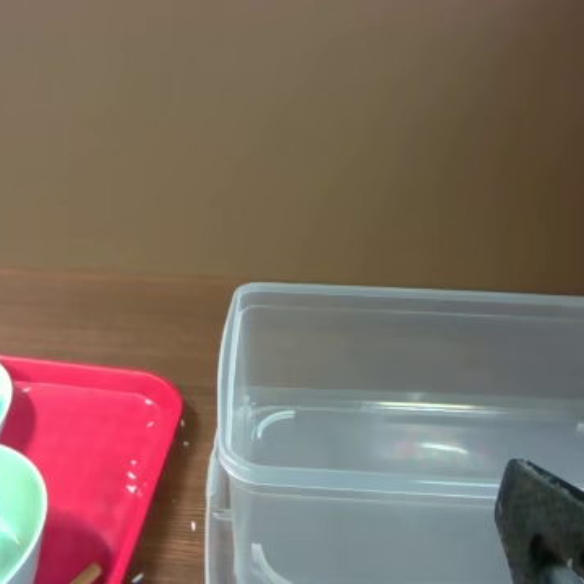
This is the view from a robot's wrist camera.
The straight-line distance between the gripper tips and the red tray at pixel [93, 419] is 32.1cm.
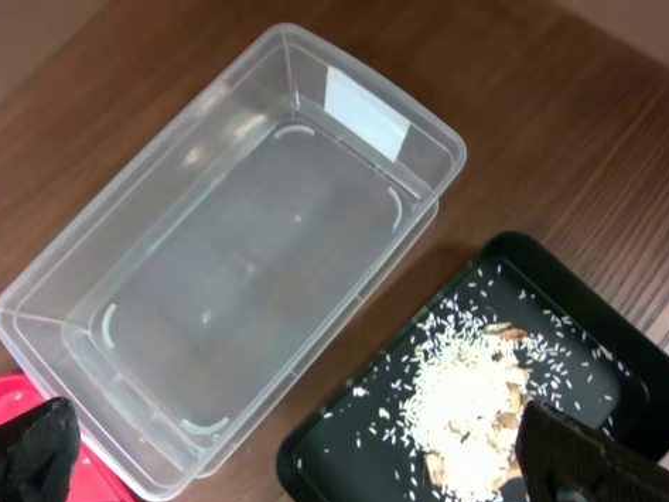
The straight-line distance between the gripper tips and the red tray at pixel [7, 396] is 40.8cm.
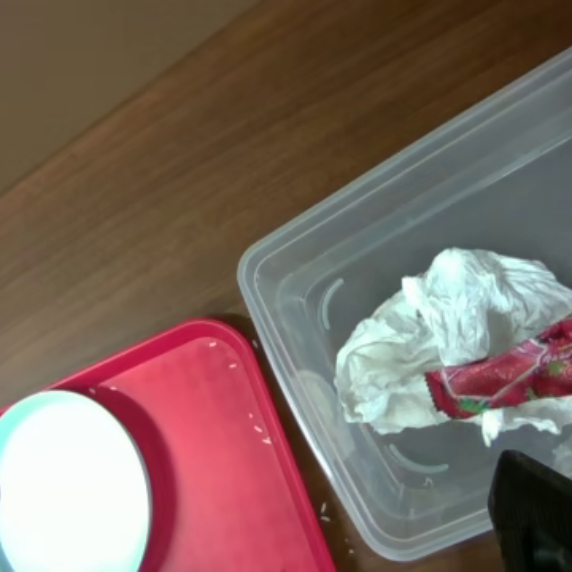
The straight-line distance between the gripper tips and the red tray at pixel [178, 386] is 33.0cm.
